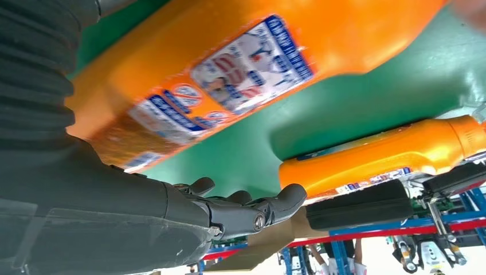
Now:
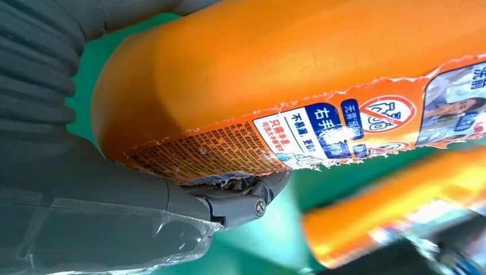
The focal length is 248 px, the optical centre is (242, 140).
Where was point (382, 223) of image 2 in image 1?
[348, 182]
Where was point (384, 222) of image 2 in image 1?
[350, 181]
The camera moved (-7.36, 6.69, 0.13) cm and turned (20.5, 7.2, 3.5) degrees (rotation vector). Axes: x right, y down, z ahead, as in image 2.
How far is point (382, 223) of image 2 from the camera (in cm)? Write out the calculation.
Same point in image 1: (348, 182)
Lens distortion: small
Without the rotation = (348, 182) rotated by (-20.5, -7.2, -3.5) degrees = (329, 272)
Parallax in x = 329 - 382 = -53 px
Pixels from centre = 329 - 242 = 87 px
Depth = (focal length · move right - pixels from centre · move ahead) / parallax = (248 · (-7.36) - 87 · 0.13) / (-53) = (-1825.28 - 11.31) / (-53) = -1836.59 / (-53) = 34.7 cm
